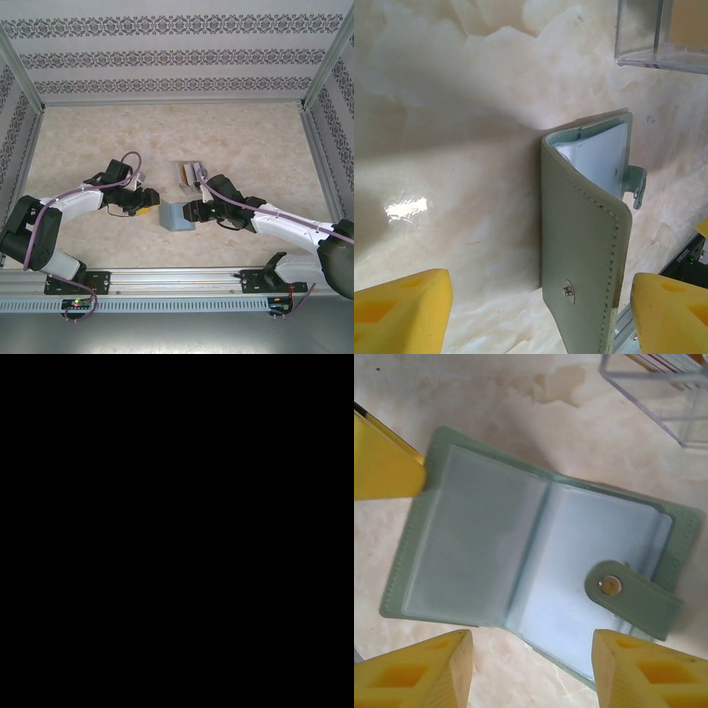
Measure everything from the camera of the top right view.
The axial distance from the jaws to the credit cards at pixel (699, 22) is 7 cm.
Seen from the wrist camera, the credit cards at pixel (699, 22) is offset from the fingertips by 7 cm to the right.
